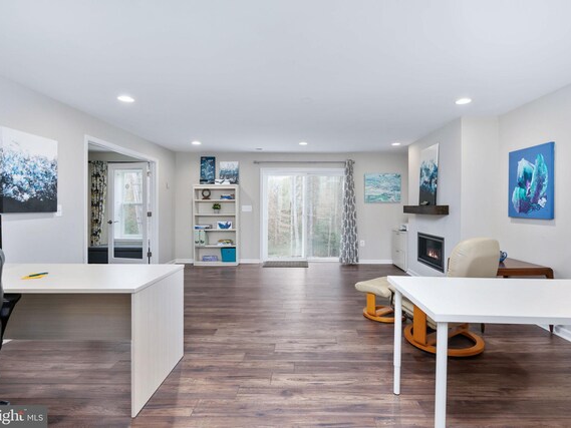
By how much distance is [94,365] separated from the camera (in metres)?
2.40

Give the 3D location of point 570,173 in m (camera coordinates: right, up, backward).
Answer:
(2.56, 0.36, -2.72)

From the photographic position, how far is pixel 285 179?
663 centimetres

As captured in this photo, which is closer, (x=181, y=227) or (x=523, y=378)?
(x=523, y=378)

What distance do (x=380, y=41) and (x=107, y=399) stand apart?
2.88 meters

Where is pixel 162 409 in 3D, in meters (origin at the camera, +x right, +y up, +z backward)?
(-0.72, -1.14, -1.87)

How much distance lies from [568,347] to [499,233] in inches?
57.6

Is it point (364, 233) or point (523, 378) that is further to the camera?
point (364, 233)

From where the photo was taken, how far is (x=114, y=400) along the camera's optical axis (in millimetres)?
1975

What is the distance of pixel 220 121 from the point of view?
4186mm

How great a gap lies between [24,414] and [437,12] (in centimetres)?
324

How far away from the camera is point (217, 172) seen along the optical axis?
664 centimetres

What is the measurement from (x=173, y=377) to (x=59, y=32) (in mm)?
2389

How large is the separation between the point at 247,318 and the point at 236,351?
759mm

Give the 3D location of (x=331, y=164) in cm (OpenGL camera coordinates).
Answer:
(96, 102, -648)

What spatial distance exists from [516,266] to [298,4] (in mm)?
2990

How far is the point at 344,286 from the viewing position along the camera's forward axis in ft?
15.3

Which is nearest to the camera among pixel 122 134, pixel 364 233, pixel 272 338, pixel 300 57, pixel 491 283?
pixel 491 283

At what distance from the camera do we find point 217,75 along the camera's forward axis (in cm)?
272

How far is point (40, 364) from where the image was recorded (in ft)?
7.99

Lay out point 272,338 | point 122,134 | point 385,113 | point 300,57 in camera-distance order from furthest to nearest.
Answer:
1. point 122,134
2. point 385,113
3. point 272,338
4. point 300,57

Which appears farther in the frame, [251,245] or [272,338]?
[251,245]

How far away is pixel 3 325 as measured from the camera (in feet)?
5.63
